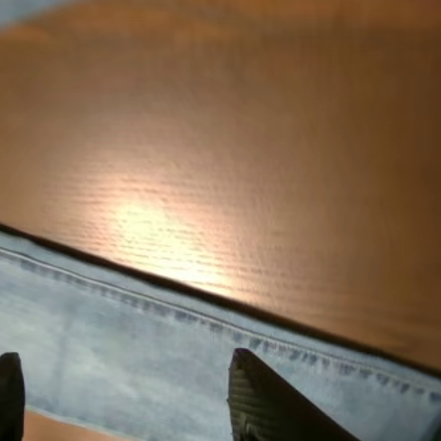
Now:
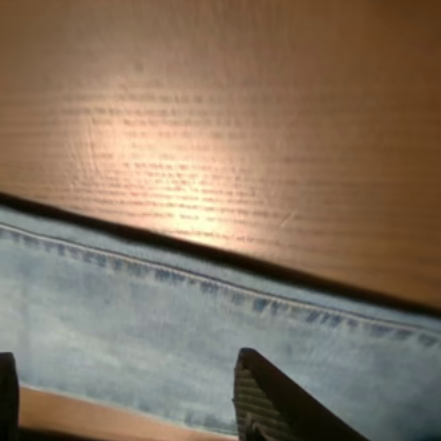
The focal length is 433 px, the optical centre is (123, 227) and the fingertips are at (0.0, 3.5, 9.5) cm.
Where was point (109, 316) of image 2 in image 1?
[134, 350]
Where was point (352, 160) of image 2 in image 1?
[320, 236]
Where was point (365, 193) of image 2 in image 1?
[331, 259]
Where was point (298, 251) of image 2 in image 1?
[283, 302]
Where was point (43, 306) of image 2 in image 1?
[80, 339]
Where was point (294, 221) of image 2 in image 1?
[280, 278]
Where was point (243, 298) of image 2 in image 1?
[242, 337]
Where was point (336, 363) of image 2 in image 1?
[315, 398]
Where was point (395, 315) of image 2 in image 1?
[357, 356]
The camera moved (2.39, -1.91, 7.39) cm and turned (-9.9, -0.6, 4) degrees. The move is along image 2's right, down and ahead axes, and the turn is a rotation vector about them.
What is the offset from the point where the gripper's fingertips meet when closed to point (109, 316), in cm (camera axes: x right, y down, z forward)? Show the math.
Same point in image 1: (134, 350)
Lens distortion: small
Corrected for the turn = (134, 350) rotated by (9.9, 0.6, -4) degrees = (144, 271)
Parallax in y = 271 − 316 = -45 px
Pixels from centre = 271 − 227 = 44 px
Depth = (focal length × move down − pixels from centre × move ahead) ÷ parallax = (433 × (-1.91) − 44 × 7.39) ÷ (-45) = (-827.03 − 325.16) ÷ (-45) = -1152.19 ÷ (-45) = 25.6 cm
Right of the camera = (x − centre x) × depth ÷ focal length = (109 − 123) × 25.6 ÷ 433 = -0.8 cm
Down from the camera = (y − centre y) × depth ÷ focal length = (316 − 227) × 25.6 ÷ 433 = 5.3 cm
From the fingertips = (right, down, depth) − fingertips = (-0.8, 5.3, 25.6) − (0.0, 3.5, 9.5) = (-0.8, 1.8, 16.1) cm
Would the fingertips close on that exact spot? no
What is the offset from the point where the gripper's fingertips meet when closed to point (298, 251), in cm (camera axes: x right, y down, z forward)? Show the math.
Same point in image 1: (283, 302)
Lens distortion: small
Corrected for the turn = (283, 302) rotated by (9.9, 0.6, -4) degrees = (288, 215)
Parallax in y = 215 − 251 = -36 px
Pixels from centre = 215 − 227 = -12 px
Depth = (focal length × move down − pixels from centre × move ahead) ÷ parallax = (433 × (-1.91) − (-12) × 7.39) ÷ (-36) = (-827.03 − (-88.68)) ÷ (-36) = -738.35 ÷ (-36) = 20.5 cm
Right of the camera = (x − centre x) × depth ÷ focal length = (298 − 123) × 20.5 ÷ 433 = 8.3 cm
Down from the camera = (y − centre y) × depth ÷ focal length = (251 − 227) × 20.5 ÷ 433 = 1.1 cm
From the fingertips = (right, down, depth) − fingertips = (8.3, 1.1, 20.5) − (0.0, 3.5, 9.5) = (8.3, -2.4, 11.0) cm
Would the fingertips close on that exact spot? no
